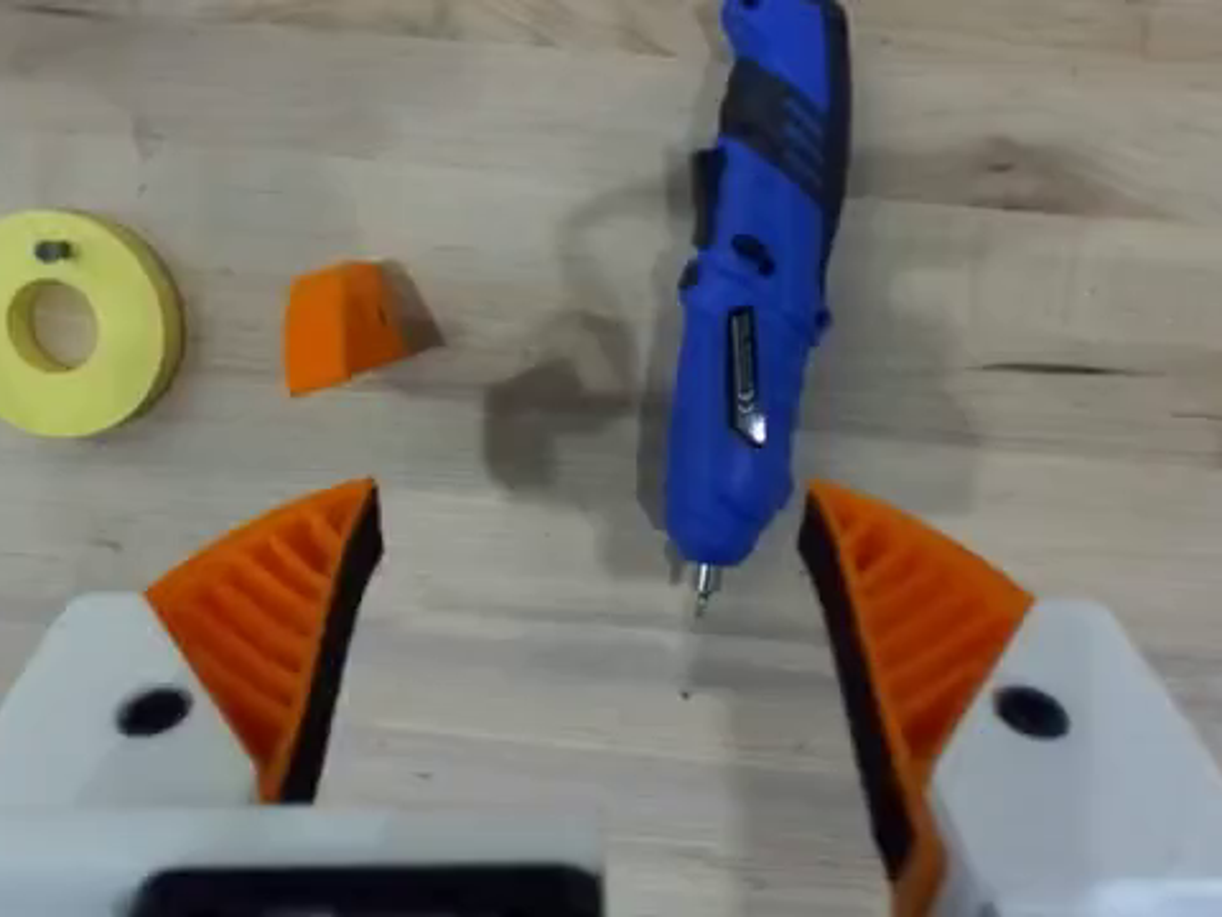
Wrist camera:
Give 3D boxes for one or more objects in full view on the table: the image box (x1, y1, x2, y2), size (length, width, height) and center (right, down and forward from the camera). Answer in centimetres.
1. orange plastic block: [283, 262, 410, 395], [3.7, 2.7, 8.7], [-9.4, -5.0, 32.8] cm

